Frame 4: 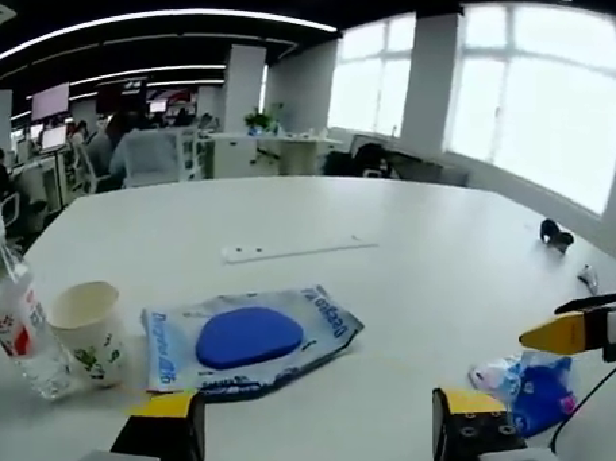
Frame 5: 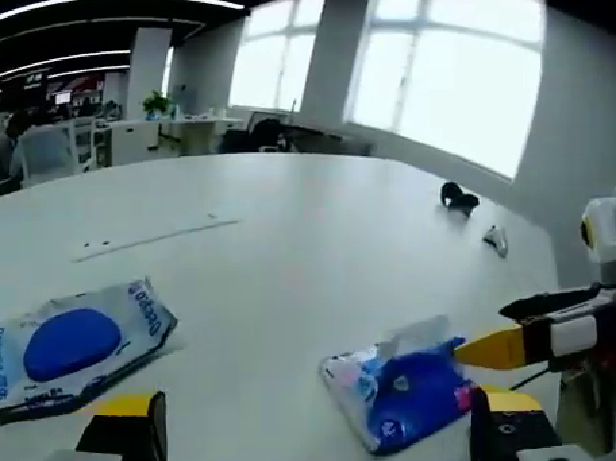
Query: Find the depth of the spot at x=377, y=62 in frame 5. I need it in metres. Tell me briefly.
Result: 2.46 meters.
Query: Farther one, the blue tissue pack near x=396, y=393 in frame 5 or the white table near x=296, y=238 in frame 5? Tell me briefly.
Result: Farther: the white table
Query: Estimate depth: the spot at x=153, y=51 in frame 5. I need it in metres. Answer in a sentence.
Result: It's 4.06 meters away.
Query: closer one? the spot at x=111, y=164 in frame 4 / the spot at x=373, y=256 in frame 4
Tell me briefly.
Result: The spot at x=373, y=256 in frame 4, it seems.
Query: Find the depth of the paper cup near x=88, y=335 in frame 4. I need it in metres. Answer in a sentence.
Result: I'd estimate 0.16 meters.
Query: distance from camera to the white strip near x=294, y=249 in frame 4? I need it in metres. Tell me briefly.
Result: Depth: 0.50 meters.
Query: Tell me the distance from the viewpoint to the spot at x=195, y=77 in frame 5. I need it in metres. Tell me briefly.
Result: Roughly 4.81 meters from the viewpoint.
